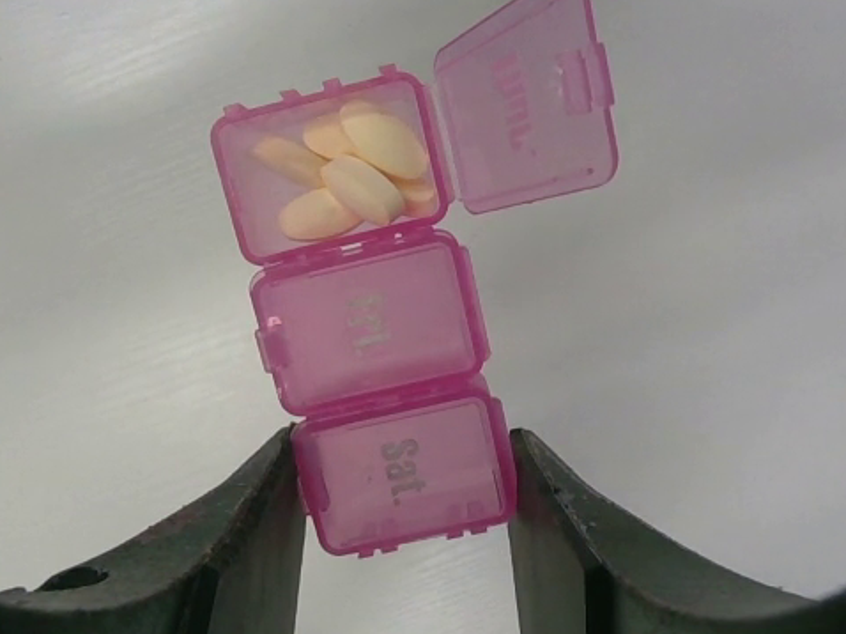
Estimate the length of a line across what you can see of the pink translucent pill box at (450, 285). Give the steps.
True span ~ 8.2 cm
Endpoints: (402, 74), (504, 519)
Span in the image = sqrt((504 - 402)**2 + (519 - 74)**2) = 457 px
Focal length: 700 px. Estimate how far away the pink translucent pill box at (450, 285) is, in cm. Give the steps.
Depth = focal length * true span / span in the image = 700 * 8.2 / 457 = 12.6 cm
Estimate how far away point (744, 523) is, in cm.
30.4
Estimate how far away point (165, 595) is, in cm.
6.6
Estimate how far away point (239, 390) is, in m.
0.302
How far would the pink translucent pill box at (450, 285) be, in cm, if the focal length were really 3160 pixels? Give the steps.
Depth = focal length * true span / span in the image = 3160 * 8.2 / 457 = 56.7 cm
